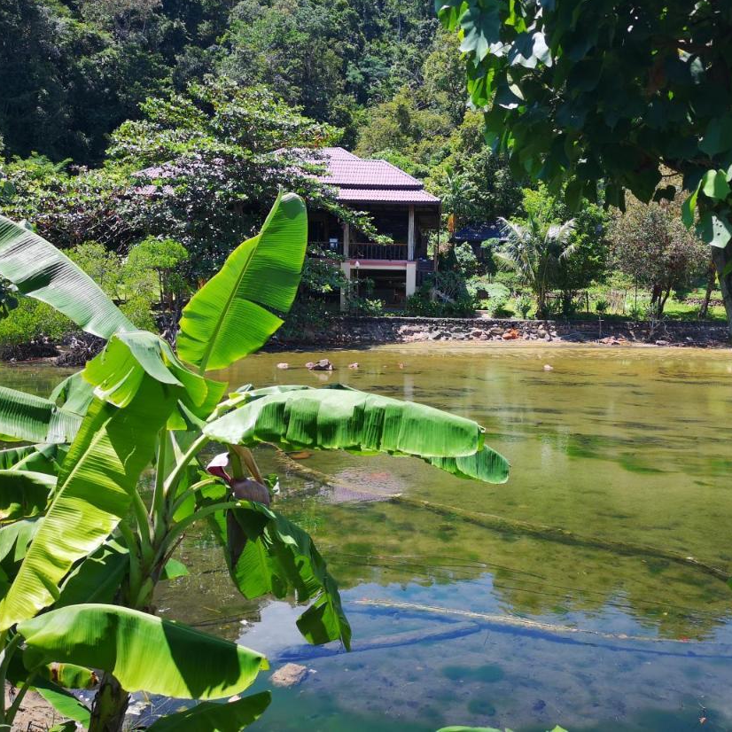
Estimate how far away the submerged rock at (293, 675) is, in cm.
403.9
